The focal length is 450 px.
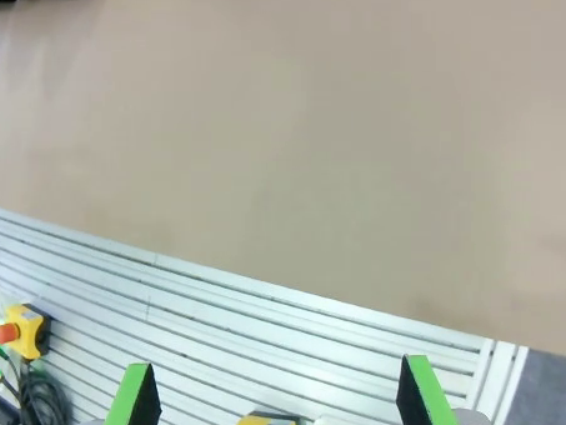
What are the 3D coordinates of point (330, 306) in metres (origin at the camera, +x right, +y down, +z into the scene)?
(0.061, 0.120, 0.573)

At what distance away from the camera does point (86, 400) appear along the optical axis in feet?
2.355

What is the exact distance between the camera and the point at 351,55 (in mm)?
430

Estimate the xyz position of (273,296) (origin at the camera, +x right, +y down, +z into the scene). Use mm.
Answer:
(-13, 112, 600)

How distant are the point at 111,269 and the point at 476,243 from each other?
552 millimetres

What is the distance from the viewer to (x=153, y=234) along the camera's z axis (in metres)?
0.505

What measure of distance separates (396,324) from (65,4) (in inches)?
25.35

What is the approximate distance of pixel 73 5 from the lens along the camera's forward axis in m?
0.566

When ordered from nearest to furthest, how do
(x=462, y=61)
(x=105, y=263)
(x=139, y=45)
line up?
(x=462, y=61) < (x=139, y=45) < (x=105, y=263)

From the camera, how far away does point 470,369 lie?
507 mm

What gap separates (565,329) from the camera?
1.164 ft

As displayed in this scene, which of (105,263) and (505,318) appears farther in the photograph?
(105,263)

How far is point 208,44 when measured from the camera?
0.485 m

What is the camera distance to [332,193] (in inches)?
17.12

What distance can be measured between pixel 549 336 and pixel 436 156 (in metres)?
0.199

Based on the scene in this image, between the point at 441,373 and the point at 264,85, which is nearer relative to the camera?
the point at 264,85

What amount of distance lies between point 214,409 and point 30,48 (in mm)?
620

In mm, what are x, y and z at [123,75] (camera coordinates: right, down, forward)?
(-197, -172, 526)

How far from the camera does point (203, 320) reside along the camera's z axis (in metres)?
0.636

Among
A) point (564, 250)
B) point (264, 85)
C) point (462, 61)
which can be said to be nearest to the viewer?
point (564, 250)

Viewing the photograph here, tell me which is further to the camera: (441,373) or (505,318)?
(441,373)

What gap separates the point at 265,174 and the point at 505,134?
237mm

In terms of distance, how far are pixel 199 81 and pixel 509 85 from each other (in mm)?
323
